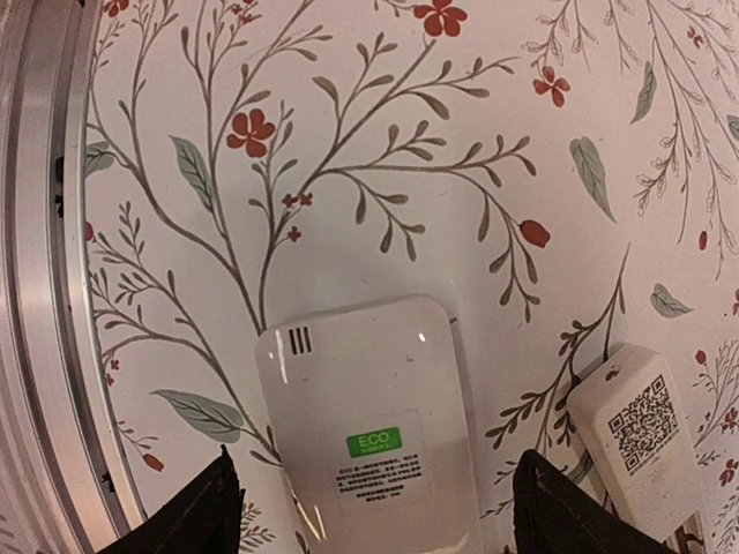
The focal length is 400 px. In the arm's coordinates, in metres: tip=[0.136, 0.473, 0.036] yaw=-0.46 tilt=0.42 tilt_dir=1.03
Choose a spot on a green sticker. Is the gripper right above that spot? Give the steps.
Green sticker: at (378, 441)
Going straight down, the gripper lands at: (373, 439)
Error right in the image ≈ 0.001 m
Error up in the image ≈ 0.000 m
Image right, in the arm's axes = (cos(yaw), sin(yaw)) = (cos(-0.46), sin(-0.46)) = (0.896, -0.444)
Image up, in the arm's axes = (-sin(yaw), cos(yaw)) = (0.444, 0.896)
Move = error right · image right + error up · image up = 0.001 · (0.896, -0.444) + 0.000 · (0.444, 0.896) = (0.001, 0.000) m
Goal = tip + move = (0.136, 0.473) + (0.001, 0.000) = (0.137, 0.473) m
Distance to move = √(0.001² + 0.000²) = 0.001 m
Lined up (within 0.02 m)? 0.001 < 0.02, so yes
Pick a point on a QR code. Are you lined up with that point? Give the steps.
QR code: at (644, 426)
Going straight down, the gripper lands at: (373, 439)
Error right in the image ≈ 0.089 m
Error up in the image ≈ 0.000 m
Image right, in the arm's axes = (cos(yaw), sin(yaw)) = (cos(-0.46), sin(-0.46)) = (0.896, -0.444)
Image up, in the arm's axes = (-sin(yaw), cos(yaw)) = (0.444, 0.896)
Move = error right · image right + error up · image up = 0.089 · (0.896, -0.444) + 0.000 · (0.444, 0.896) = (0.080, -0.040) m
Goal = tip + move = (0.136, 0.473) + (0.080, -0.040) = (0.216, 0.433) m
Distance to move = √(0.080² + (-0.040)²) = 0.089 m
Lined up (within 0.02 m)? 0.089 ≥ 0.02, so no
